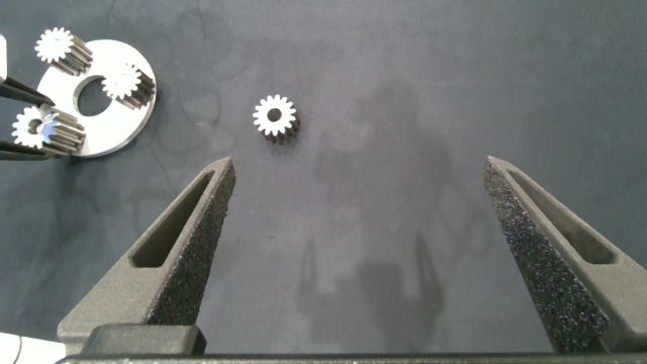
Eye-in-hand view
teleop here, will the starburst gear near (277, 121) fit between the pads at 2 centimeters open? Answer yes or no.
no
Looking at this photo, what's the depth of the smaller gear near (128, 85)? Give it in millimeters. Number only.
329
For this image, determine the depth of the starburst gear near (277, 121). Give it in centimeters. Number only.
31.5
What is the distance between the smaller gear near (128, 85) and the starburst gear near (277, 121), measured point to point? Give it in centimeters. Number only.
15.8
